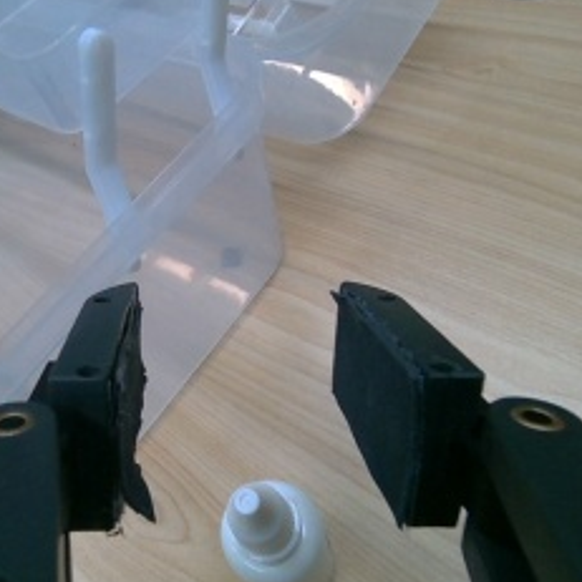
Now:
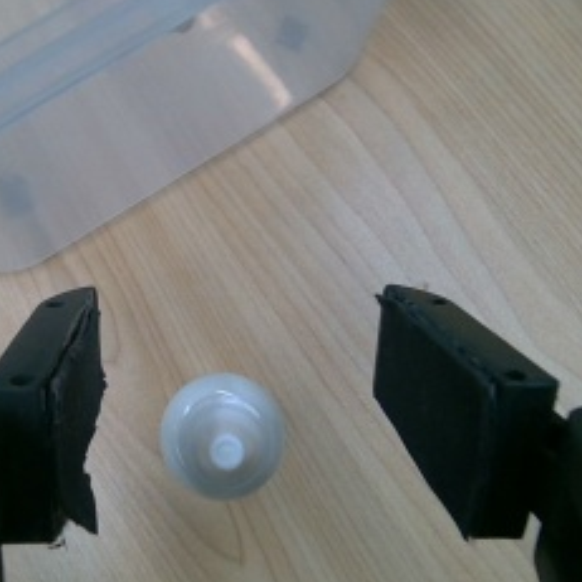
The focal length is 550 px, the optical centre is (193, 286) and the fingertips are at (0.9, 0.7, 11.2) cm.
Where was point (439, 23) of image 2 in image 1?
[327, 210]
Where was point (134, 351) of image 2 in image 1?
[188, 509]
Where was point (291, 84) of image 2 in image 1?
[243, 286]
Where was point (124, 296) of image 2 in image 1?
[177, 481]
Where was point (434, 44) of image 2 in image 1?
[330, 223]
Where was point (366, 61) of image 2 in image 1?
[290, 252]
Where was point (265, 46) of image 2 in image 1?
[215, 271]
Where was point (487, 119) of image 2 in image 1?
[390, 251]
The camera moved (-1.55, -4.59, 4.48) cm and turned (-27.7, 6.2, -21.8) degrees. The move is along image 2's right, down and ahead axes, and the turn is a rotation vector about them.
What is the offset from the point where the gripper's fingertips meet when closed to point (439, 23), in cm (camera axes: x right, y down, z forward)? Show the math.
In image 1: (327, 210)
Lens distortion: small
With the camera's turn undone = (327, 210) rotated by (27.7, -6.2, 21.8) degrees = (361, -34)
Parallax in x = 361 - 439 = -78 px
Pixels from centre = 361 - 193 = 168 px
Depth = (focal length * move right - pixels from centre * move ahead) / parallax = (550 * (-1.55) - 168 * 4.48) / (-78) = (-852.5 - 752.64) / (-78) = -1605.14 / (-78) = 20.6 cm
Right of the camera: about 9.3 cm
Down from the camera: about -9.9 cm
Offset = (right, down, depth) - fingertips = (9.3, -9.9, 20.6) - (0.9, 0.7, 11.2) = (8.4, -10.6, 9.4) cm
Is that point where the fingertips would close? no
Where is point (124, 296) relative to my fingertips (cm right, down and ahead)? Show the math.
In image 1: (177, 481)
Lens distortion: small
With the camera's turn undone = (177, 481) rotated by (27.7, -6.2, 21.8) degrees = (100, 183)
Parallax in y = 183 - 296 = -113 px
Pixels from centre = 183 - 286 = -103 px
Depth = (focal length * move down - pixels from centre * move ahead) / parallax = (550 * (-4.59) - (-103) * 4.48) / (-113) = (-2524.5 - (-461.44)) / (-113) = -2063.06 / (-113) = 18.3 cm
Right of the camera = (x - centre x) * depth / focal length = (124 - 193) * 18.3 / 550 = -2.3 cm
Down from the camera = (y - centre y) * depth / focal length = (296 - 286) * 18.3 / 550 = 0.3 cm
Offset = (right, down, depth) - fingertips = (-2.3, 0.3, 18.3) - (0.9, 0.7, 11.2) = (-3.2, -0.4, 7.1) cm
Is that point where the fingertips would close? no
